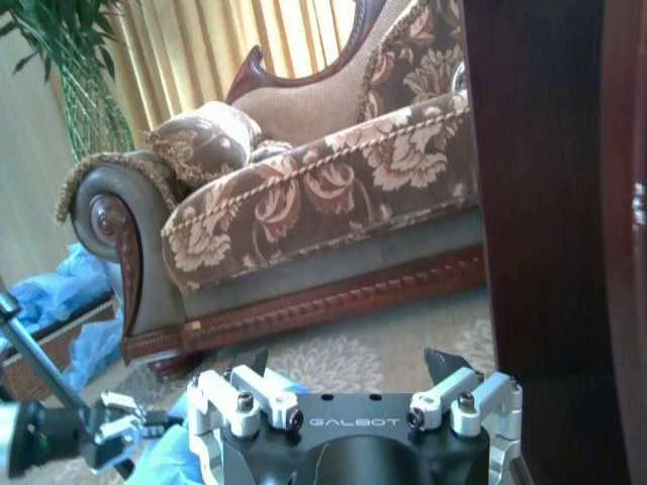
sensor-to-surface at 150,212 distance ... 1.04 meters.
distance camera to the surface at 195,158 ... 1.06 meters.
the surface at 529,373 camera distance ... 0.60 meters.
